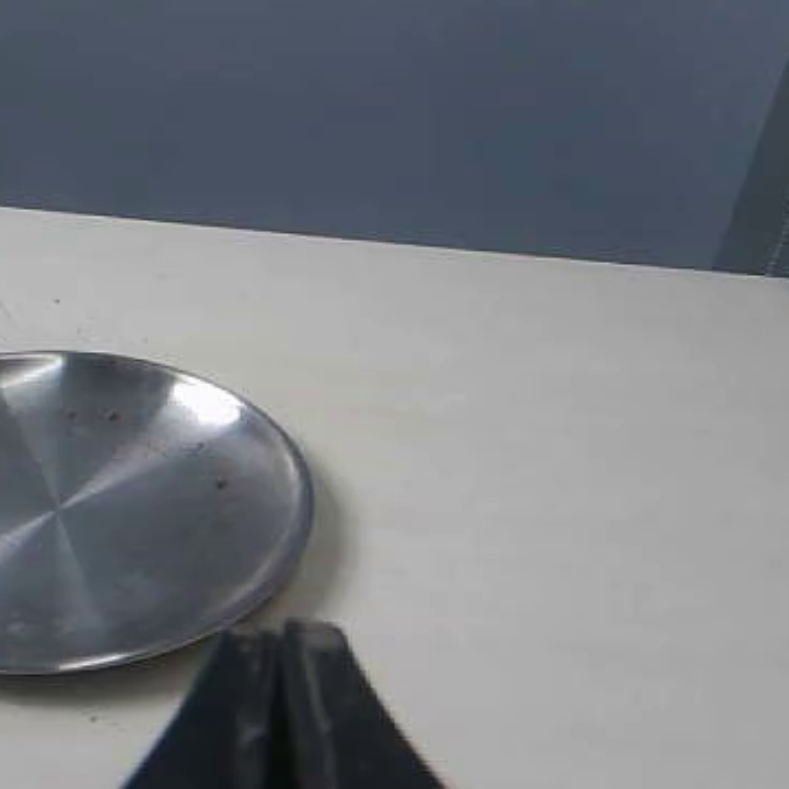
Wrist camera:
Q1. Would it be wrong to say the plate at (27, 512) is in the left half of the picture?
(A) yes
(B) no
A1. (B) no

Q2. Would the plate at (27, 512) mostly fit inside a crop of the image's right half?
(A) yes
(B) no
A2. (B) no

